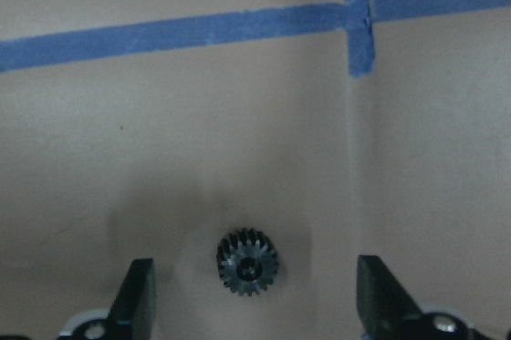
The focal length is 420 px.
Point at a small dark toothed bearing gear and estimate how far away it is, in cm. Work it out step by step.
Position in the image: (246, 252)
Edges: (237, 231), (257, 292)
Size in pixels = √((257 - 237)² + (292 - 231)²) = 64 px
True size ≈ 2.5 cm
Distance from the camera = focal length · true size / size in pixels = 420 · 2.5 / 64 = 16.4 cm
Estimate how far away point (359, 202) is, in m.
0.16
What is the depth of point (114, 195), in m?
0.15
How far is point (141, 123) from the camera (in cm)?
14.7
